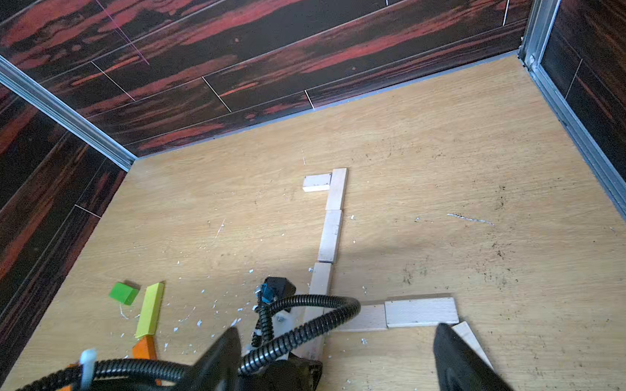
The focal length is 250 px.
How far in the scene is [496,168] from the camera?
0.39 m

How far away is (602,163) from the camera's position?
1.100 ft

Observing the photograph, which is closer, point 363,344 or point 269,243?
point 363,344

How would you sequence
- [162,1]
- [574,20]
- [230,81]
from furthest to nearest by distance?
[230,81], [162,1], [574,20]

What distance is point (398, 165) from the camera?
46.3 cm

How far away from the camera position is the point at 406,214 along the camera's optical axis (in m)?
0.41

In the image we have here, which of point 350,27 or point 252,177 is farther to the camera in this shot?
point 252,177

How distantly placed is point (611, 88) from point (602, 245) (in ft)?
0.74

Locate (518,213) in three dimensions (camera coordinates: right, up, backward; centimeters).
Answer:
(29.7, -2.5, -33.9)

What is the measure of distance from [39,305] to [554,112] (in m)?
1.20

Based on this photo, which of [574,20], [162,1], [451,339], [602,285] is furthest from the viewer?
[162,1]

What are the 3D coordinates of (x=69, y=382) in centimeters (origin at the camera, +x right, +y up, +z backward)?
(-13.6, -9.8, -15.0)

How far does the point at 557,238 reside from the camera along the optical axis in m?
0.31

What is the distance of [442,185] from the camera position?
1.333 feet

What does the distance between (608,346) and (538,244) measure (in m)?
0.11

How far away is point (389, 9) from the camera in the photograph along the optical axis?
0.47m

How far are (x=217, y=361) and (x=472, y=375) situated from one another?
0.07 metres

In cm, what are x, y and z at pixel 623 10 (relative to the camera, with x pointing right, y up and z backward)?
(42.1, 23.5, -30.6)

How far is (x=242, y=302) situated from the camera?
439 millimetres

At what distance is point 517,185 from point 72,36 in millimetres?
909

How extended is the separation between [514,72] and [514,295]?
1.371 ft

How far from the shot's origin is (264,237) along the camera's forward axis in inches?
19.44

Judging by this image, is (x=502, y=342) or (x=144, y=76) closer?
(x=502, y=342)
